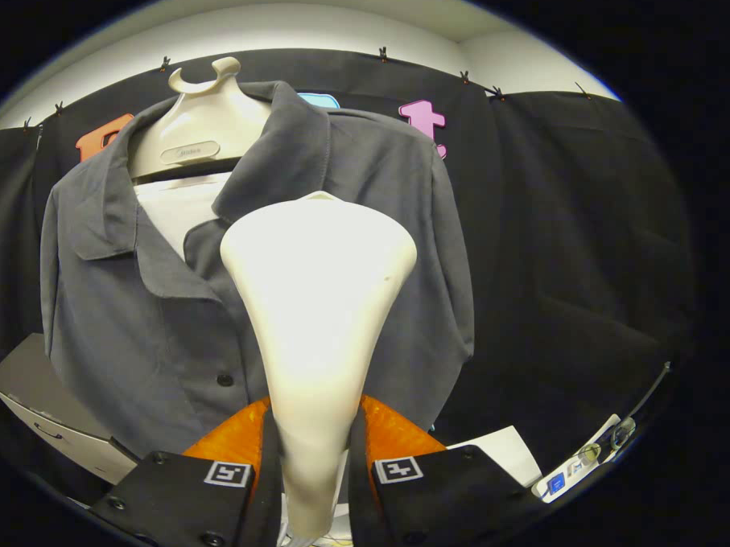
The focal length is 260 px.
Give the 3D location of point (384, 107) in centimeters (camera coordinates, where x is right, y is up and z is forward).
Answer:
(10.4, 65.2, 71.2)

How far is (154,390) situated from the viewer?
0.151 meters

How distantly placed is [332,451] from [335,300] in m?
0.087

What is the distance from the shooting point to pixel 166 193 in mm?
137

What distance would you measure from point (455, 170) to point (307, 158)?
2.881 ft

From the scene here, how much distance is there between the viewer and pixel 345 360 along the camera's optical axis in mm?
103

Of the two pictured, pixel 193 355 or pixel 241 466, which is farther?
pixel 193 355

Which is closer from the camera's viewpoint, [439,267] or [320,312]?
[320,312]

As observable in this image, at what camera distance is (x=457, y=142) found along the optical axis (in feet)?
2.730

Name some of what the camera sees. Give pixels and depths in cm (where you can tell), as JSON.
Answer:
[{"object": "cable", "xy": [584, 459]}, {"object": "grey collared shirt", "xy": [137, 310], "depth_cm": 13.8}, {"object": "cream garment steamer", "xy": [319, 285], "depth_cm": 10.3}, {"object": "cream hanger stand", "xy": [203, 125]}]

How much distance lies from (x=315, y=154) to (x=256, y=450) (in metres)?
0.194

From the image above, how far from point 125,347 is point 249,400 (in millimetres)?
124

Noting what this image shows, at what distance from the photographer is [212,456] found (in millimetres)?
61

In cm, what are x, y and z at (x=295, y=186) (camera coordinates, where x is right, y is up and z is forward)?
(-4.3, 6.6, 15.6)

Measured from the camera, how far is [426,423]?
20.5 cm

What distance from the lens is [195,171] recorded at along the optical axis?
0.149 m

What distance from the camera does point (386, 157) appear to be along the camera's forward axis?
0.176 meters
